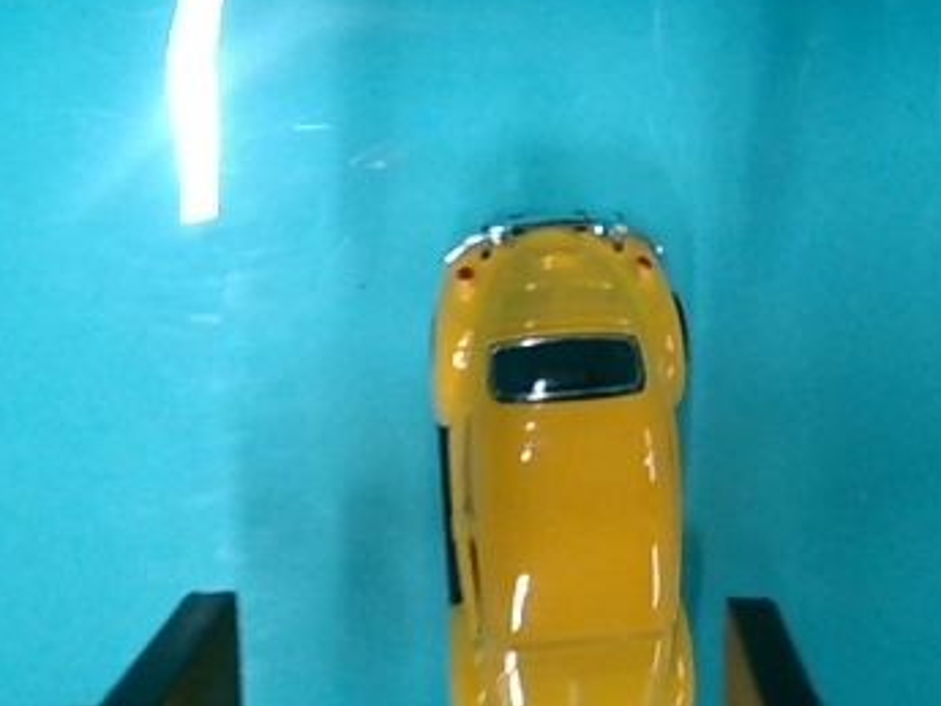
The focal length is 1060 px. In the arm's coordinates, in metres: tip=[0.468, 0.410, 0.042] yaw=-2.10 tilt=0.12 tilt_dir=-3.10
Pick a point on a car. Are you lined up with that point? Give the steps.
Car: at (560, 500)
Going straight down, the gripper lands at: (482, 605)
Error right in the picture ≈ 0.014 m
Error up in the picture ≈ 0.018 m
Picture right, in the arm's axes = (cos(yaw), sin(yaw)) = (cos(-2.10), sin(-2.10)) = (-0.505, -0.863)
Picture up, in the arm's axes = (-sin(yaw), cos(yaw)) = (0.863, -0.505)
Move = error right × picture right + error up × picture up = 0.014 × (-0.505, -0.863) + 0.018 × (0.863, -0.505) = (0.008, -0.021) m
New position = tip + move = (0.468, 0.410) + (0.008, -0.021) = (0.476, 0.389) m
Length of the move = √(0.008² + (-0.021)²) = 0.022 m
Lined up (within 0.02 m)? 0.022 ≥ 0.02, so no
